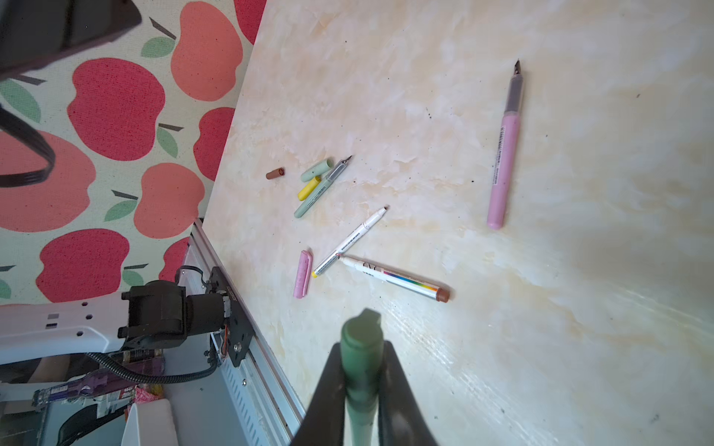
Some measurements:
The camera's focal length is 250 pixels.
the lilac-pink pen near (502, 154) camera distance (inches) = 7
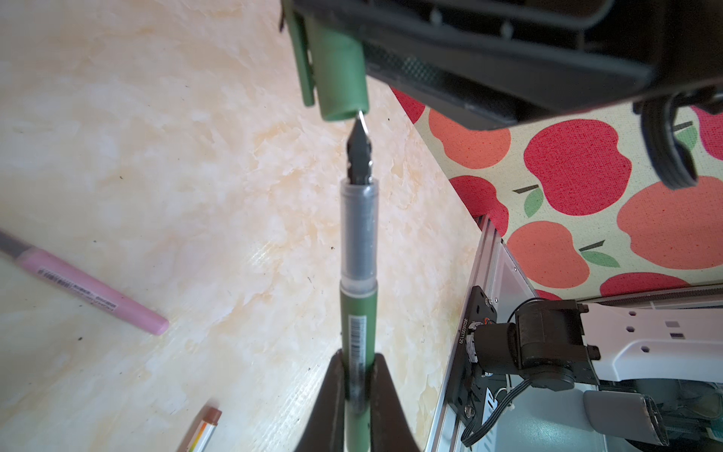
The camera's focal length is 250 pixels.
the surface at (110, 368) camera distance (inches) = 6
